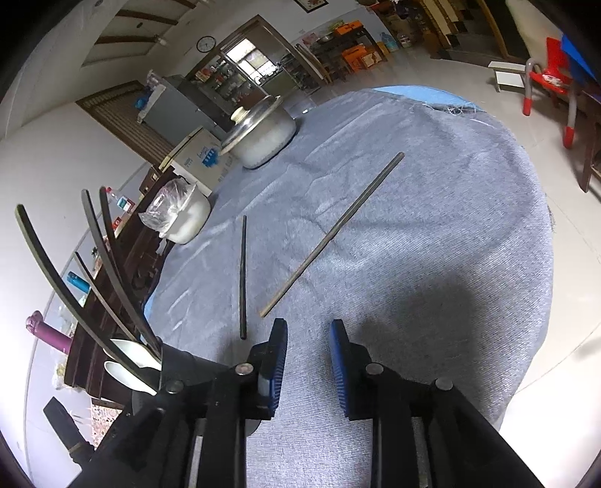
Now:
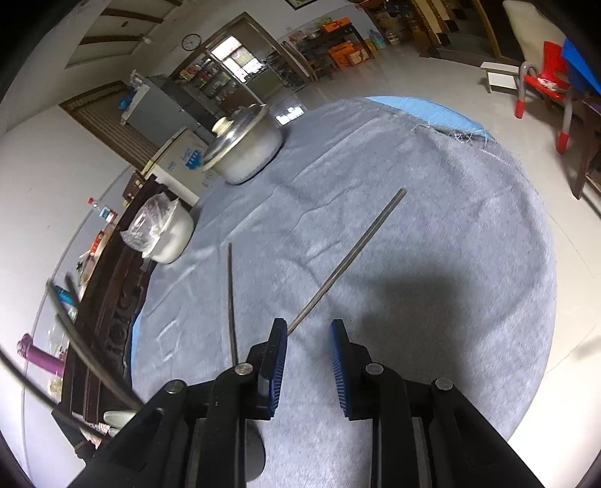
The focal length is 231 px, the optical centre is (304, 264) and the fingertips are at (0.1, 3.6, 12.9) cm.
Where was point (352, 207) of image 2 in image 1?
[357, 171]
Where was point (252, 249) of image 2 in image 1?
[265, 217]
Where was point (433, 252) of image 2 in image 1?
[428, 197]
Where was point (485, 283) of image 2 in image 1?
[478, 217]
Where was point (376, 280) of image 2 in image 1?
[377, 222]
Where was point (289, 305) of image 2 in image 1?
[297, 255]
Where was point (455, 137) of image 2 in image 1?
[448, 112]
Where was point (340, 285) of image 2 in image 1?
[345, 231]
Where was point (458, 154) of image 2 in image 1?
[450, 122]
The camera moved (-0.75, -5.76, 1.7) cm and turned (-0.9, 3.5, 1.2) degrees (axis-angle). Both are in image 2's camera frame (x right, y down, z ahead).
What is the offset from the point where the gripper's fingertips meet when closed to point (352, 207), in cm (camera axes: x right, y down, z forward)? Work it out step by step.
Match in image 1: (357, 171)
Lens distortion: too large to triangulate
Depth by eye ≈ 25.5 cm
Right of the camera ≈ 5.5 cm
Down from the camera ≈ -6.6 cm
From the fingertips = (right, down, depth) − fingertips = (5.5, -6.6, 25.5) − (0.1, 3.6, 12.9) = (5.4, -10.2, 12.6) cm
Between the fingers? no
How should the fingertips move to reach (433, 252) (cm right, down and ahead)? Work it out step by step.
Match in image 1: (428, 197)
Lens distortion: too large to triangulate
Depth by eye ≈ 17.4 cm
Right of the camera ≈ 10.9 cm
Down from the camera ≈ -1.0 cm
From the fingertips = (right, down, depth) − fingertips = (10.9, -1.0, 17.4) − (0.1, 3.6, 12.9) = (10.8, -4.6, 4.5) cm
Between the fingers? no
